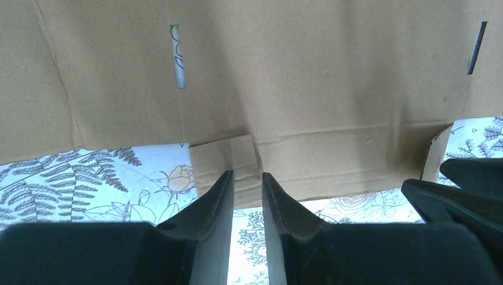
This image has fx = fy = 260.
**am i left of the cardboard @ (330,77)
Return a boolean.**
true

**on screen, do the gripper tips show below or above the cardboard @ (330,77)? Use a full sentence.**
The gripper tips appear below the cardboard @ (330,77) in the photo.

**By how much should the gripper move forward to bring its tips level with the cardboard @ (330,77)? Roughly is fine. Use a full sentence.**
In the pointing direction, the distance still to close between the jaws and the cardboard @ (330,77) is 4 centimetres.

